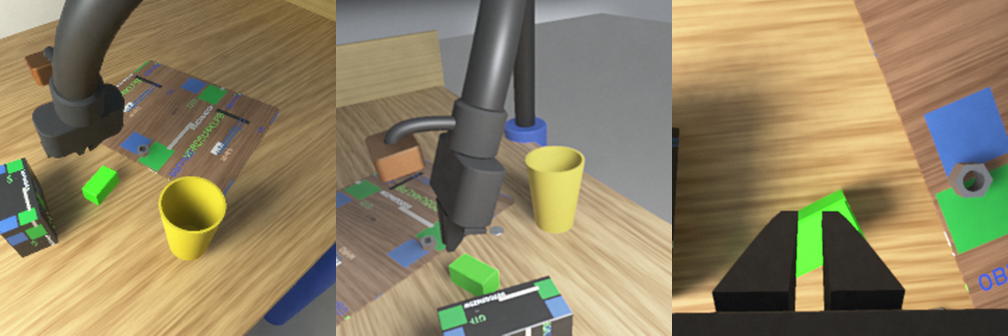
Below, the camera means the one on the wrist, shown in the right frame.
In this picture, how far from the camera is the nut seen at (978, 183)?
~18.1 centimetres
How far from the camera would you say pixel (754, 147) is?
~17.4 centimetres
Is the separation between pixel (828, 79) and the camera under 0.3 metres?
yep
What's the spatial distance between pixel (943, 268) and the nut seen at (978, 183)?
~5.8 centimetres
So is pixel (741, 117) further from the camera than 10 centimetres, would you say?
yep
